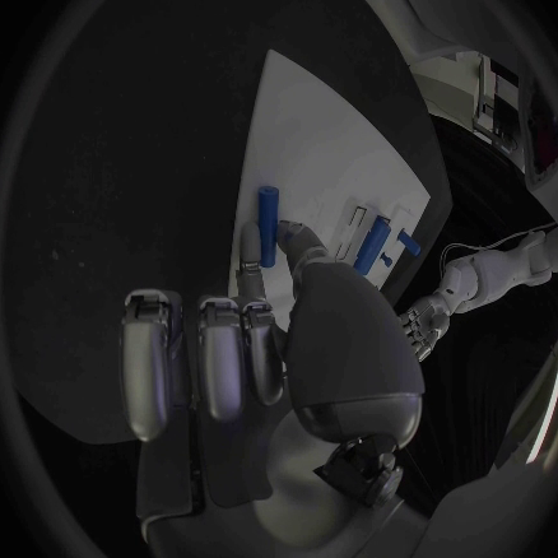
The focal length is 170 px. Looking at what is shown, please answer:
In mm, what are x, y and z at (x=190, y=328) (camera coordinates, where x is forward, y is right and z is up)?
(156, -88, -39)

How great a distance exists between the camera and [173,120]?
0.220ft

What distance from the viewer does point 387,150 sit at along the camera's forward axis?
0.488ft

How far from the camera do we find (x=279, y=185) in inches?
4.67

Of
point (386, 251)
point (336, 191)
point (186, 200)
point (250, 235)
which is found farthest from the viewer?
point (386, 251)

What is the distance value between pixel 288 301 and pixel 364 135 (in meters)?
0.161

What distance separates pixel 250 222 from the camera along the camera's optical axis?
122 mm

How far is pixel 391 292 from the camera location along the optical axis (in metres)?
0.453

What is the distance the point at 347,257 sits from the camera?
0.640ft

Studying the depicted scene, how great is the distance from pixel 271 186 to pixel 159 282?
10.2 centimetres

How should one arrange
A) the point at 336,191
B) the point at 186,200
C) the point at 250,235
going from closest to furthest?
1. the point at 186,200
2. the point at 250,235
3. the point at 336,191

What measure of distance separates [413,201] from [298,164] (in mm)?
255

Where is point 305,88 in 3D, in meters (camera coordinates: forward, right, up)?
(0.085, 0.016, 0.100)

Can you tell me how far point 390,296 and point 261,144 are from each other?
52.6 cm

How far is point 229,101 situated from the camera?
7.5 centimetres

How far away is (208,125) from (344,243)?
0.159m

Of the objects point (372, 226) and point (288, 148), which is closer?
point (288, 148)

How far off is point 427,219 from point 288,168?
16.85 inches

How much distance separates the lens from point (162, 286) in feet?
0.382

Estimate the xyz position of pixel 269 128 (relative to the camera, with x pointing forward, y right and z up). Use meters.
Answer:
(0.092, -0.006, 0.076)

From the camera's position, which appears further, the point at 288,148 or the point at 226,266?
the point at 226,266

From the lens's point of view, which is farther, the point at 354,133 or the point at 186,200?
the point at 354,133

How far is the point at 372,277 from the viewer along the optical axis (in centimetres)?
29.3
